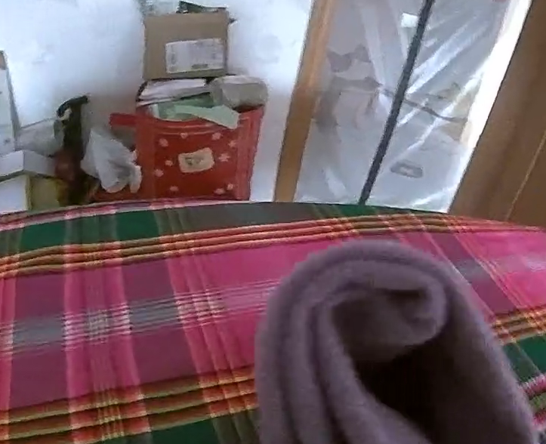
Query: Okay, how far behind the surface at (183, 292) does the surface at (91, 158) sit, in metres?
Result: That's about 0.836 meters.
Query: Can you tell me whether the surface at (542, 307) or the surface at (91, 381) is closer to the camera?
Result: It's the surface at (91, 381).
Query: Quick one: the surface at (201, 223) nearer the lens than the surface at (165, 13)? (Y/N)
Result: Y
